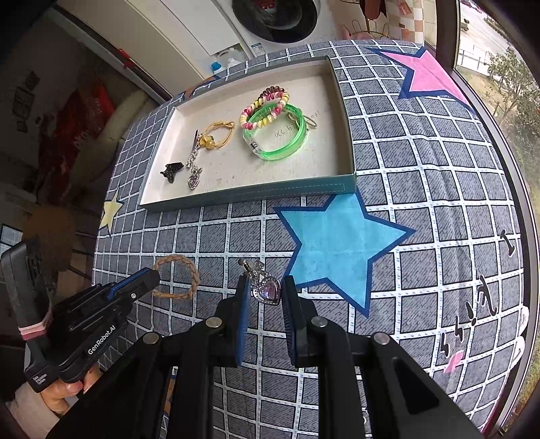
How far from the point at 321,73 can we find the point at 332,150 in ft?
0.505

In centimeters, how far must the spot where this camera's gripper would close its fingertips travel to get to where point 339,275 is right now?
7.9

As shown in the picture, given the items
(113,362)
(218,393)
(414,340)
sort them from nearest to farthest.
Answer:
(414,340) → (218,393) → (113,362)

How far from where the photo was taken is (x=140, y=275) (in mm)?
177

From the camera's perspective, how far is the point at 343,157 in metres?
0.195

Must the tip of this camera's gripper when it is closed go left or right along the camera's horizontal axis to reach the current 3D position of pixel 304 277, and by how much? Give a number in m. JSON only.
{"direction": "right", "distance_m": 0.036}

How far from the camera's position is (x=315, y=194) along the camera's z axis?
0.197 m

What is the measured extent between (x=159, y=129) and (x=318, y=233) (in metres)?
0.417

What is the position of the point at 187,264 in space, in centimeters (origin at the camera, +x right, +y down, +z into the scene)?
(-9.6, 4.3, 24.5)

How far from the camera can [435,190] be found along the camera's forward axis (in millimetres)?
148

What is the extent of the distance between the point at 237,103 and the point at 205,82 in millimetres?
161

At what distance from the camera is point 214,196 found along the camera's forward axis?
0.722ft

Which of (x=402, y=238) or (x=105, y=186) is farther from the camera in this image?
(x=105, y=186)

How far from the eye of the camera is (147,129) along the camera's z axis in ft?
1.373

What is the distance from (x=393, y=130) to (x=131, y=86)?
1.540 meters

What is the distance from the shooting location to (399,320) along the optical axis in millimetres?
140

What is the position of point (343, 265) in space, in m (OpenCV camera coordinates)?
(0.071, 0.031, 0.174)

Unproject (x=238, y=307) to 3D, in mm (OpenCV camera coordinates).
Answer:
(-11, 33, 85)

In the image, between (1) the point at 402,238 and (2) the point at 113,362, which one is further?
(2) the point at 113,362

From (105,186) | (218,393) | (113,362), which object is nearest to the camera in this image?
(218,393)

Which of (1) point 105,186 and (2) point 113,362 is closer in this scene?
(2) point 113,362

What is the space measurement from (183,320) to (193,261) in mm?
75

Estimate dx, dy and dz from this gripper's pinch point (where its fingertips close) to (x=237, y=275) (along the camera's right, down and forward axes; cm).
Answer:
(-3.0, 1.1, 8.4)

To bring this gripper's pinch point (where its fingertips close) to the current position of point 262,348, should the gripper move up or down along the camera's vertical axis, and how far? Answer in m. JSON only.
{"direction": "down", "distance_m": 0.080}

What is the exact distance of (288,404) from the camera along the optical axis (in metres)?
0.154

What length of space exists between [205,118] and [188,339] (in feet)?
1.148

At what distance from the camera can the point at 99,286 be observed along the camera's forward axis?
164mm
